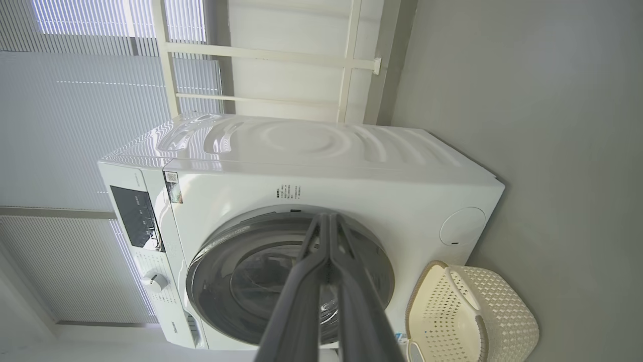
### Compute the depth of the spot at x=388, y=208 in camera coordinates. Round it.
The camera is 0.49 m from the spot at x=388, y=208.

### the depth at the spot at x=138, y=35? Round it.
The camera is 0.98 m from the spot at x=138, y=35.

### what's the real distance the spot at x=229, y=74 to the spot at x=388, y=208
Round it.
Roughly 0.95 m in a straight line.

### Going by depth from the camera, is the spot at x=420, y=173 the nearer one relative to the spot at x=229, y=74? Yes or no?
yes

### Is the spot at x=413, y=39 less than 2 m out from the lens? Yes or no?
yes

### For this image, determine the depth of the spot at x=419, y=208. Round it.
Looks like 0.49 m.

